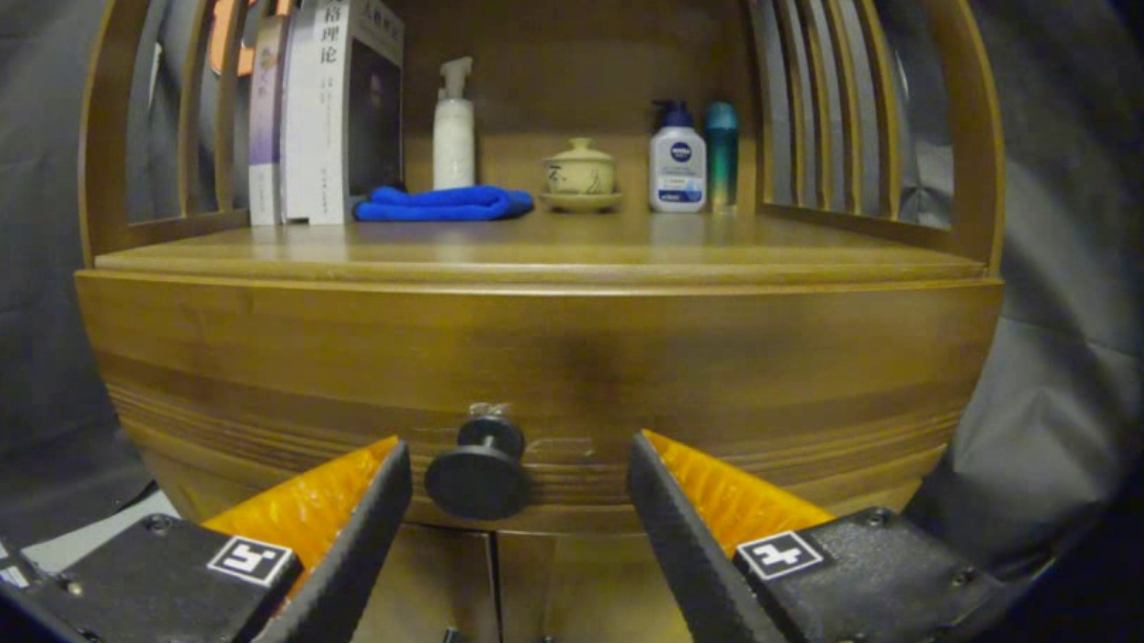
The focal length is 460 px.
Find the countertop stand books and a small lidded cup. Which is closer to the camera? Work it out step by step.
Countertop stand books: pixel (331, 102), depth ≈ 34.6 cm
Small lidded cup: pixel (580, 173), depth ≈ 43.1 cm
Comparison: 34.6 < 43.1
Closer to the camera: countertop stand books
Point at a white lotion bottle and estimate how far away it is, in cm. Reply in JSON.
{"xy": [678, 158], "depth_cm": 46.0}
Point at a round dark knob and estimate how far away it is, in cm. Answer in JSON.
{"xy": [478, 472], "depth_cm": 15.0}
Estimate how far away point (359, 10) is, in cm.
34.6
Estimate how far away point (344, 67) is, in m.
0.341
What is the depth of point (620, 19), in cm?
46.4
